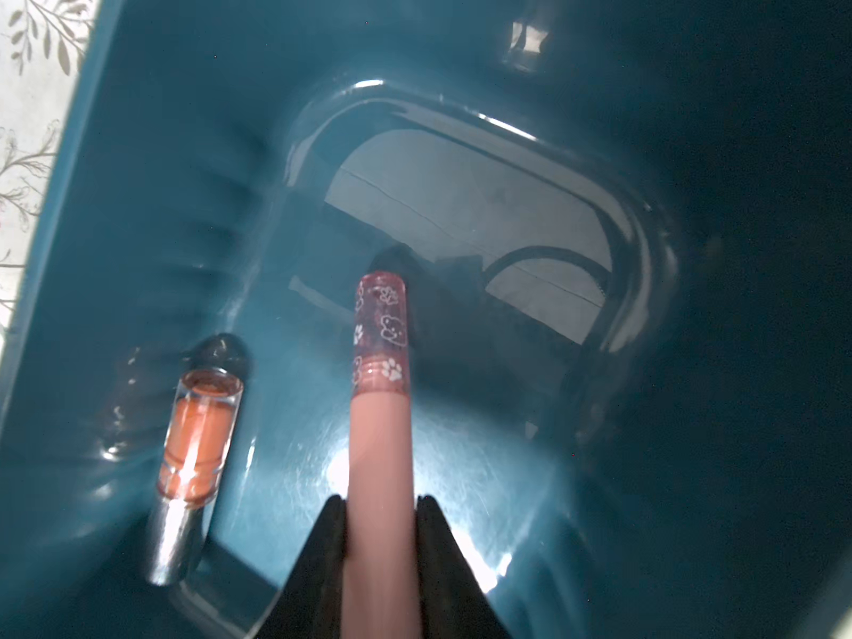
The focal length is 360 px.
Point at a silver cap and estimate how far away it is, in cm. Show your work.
Location: (178, 520)
Endpoints: (146, 534), (202, 545)
Apparent span = sqrt((202 - 146)**2 + (545 - 534)**2) = 57 px
Real span ~ 2.0 cm
Distance from the camera = focal length * real span / apparent span = 360 * 2.0 / 57 = 12.6 cm
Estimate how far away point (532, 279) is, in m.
0.12
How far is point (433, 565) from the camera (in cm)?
6.9
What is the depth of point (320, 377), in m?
0.14
